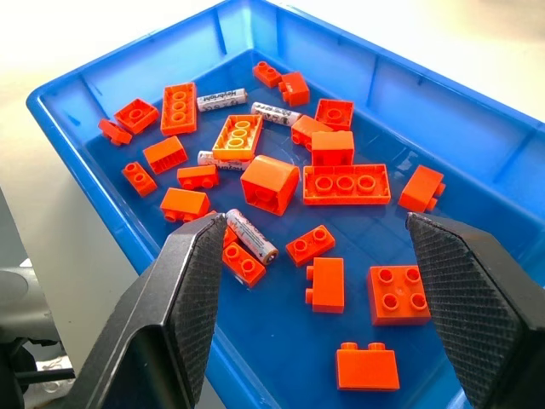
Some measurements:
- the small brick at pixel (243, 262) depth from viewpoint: 0.20 m
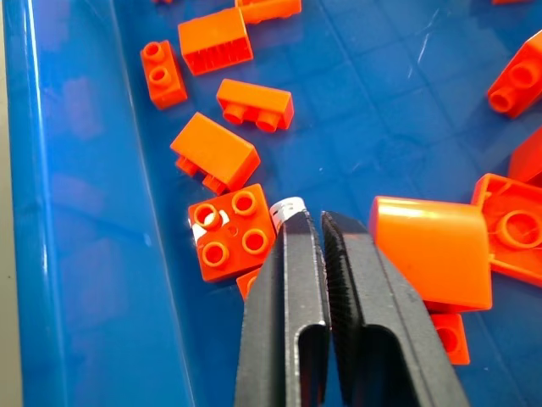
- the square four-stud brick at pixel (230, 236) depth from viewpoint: 0.13 m
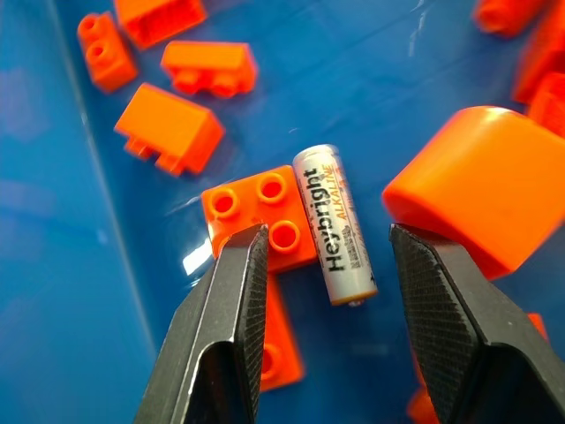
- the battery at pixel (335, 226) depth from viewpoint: 0.11 m
